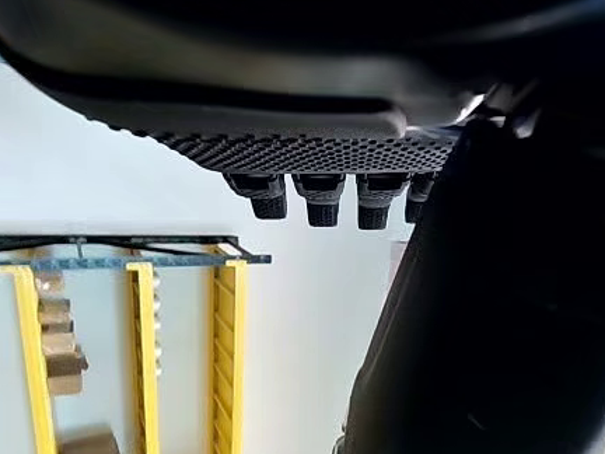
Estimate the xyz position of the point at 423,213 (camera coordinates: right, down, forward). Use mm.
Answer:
(20, -2, 69)

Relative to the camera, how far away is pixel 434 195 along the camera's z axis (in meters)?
0.066

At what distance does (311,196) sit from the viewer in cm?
15.4

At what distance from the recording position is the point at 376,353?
0.257 ft

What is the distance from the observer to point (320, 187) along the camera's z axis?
14.4cm

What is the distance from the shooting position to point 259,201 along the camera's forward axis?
0.509 feet

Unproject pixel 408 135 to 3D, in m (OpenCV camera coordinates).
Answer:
(0.016, -0.014, 0.066)

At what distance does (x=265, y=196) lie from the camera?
0.150 meters

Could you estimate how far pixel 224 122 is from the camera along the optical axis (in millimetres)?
69

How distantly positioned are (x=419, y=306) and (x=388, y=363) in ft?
0.042

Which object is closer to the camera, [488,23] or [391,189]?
[488,23]

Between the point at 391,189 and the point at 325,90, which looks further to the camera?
the point at 391,189

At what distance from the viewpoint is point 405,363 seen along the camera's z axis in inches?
2.70

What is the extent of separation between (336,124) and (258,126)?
0.041 feet

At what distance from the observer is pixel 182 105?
0.220ft

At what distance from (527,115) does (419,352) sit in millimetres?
39

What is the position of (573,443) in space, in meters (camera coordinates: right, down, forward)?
(0.044, 0.035, 0.063)

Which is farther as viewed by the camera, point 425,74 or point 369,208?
point 369,208

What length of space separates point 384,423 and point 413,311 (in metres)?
0.022

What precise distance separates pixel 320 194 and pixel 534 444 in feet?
0.334
